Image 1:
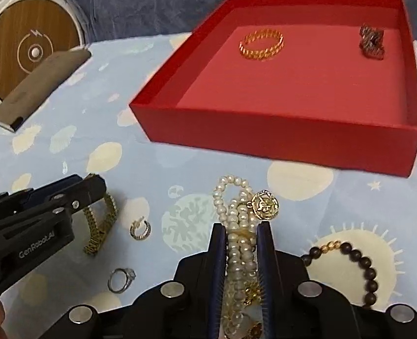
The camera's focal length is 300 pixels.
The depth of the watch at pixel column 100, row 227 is 250 mm.
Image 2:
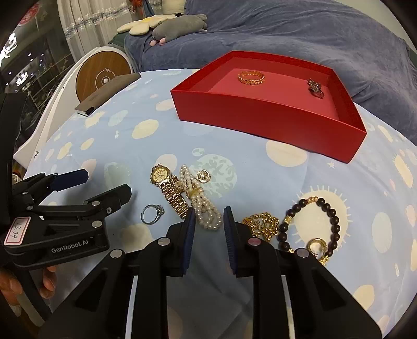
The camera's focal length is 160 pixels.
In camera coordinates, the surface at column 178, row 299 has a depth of 93 mm.
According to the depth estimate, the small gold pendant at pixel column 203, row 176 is 161 mm from the camera.
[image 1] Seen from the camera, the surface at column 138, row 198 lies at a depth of 258 mm.
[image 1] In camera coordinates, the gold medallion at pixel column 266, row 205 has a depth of 140 mm.
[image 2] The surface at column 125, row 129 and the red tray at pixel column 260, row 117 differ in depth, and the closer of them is the red tray at pixel column 260, row 117.
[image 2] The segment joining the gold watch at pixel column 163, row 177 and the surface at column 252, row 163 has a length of 94 mm.
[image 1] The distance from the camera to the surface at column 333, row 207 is 196 mm.
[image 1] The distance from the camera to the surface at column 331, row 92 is 266 mm.
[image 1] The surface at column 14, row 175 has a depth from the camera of 352 mm.
